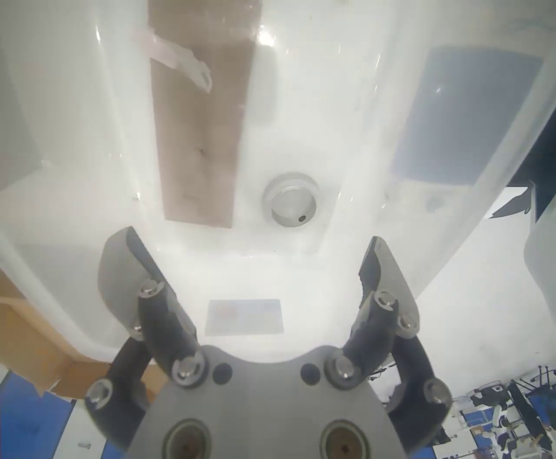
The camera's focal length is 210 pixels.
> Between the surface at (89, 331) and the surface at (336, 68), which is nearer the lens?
The surface at (336, 68)
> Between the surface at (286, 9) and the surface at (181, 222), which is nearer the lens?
The surface at (286, 9)
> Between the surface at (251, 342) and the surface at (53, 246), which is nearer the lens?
The surface at (53, 246)
